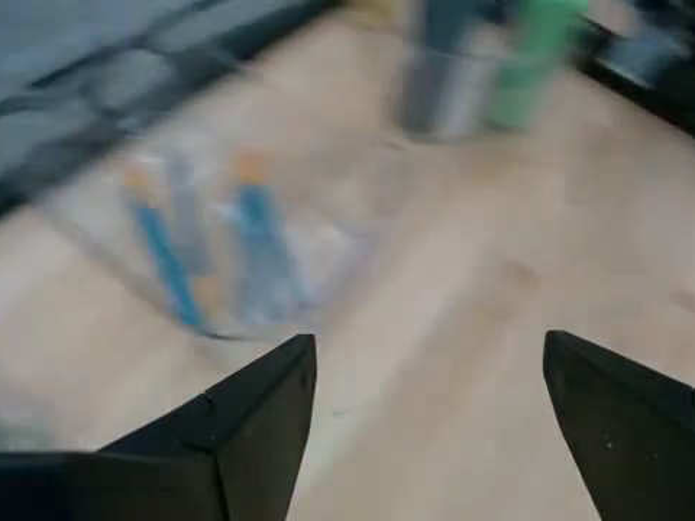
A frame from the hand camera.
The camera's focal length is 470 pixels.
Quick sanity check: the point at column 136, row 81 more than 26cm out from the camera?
Yes
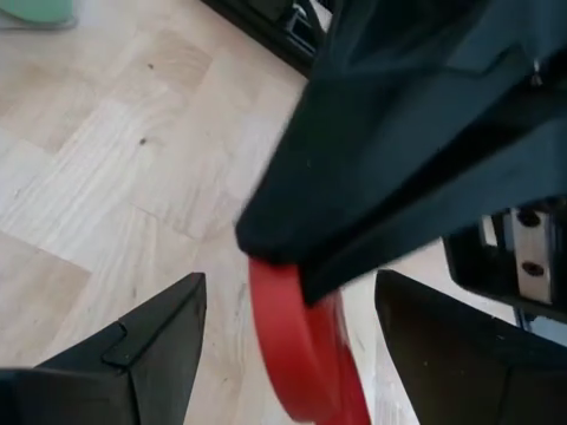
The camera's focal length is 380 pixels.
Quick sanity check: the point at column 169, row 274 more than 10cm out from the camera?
Yes
